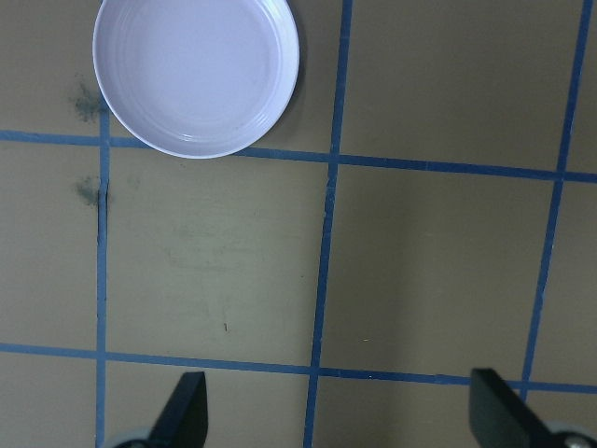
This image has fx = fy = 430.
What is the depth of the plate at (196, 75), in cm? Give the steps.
Actual span: about 19.1 cm
Opposite edges: (98, 79), (296, 79)
Apparent span = 296 - 98 = 198 px
Distance from the camera = focal length * actual span / apparent span = 430 * 19.1 / 198 = 41.5 cm
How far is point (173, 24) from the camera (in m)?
0.43
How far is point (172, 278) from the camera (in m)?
0.47
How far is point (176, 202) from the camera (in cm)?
45.9
